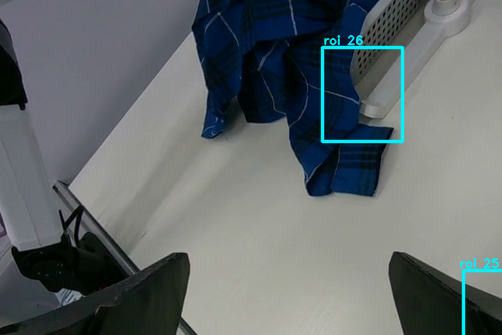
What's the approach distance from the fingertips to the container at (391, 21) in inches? 16.2
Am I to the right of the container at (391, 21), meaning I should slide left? no
